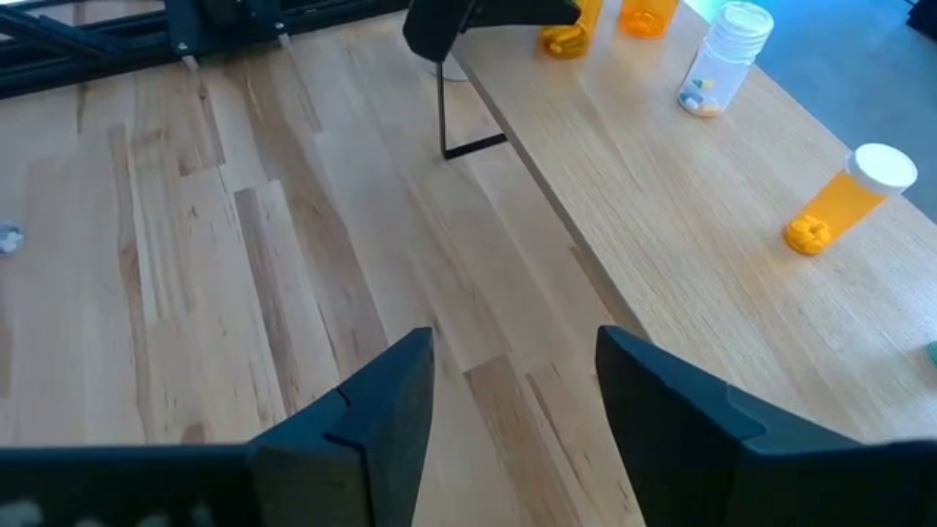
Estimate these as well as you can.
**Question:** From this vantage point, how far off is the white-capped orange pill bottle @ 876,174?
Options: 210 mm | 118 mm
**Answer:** 210 mm

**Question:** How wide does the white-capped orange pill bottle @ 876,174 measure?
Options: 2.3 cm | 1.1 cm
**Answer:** 2.3 cm

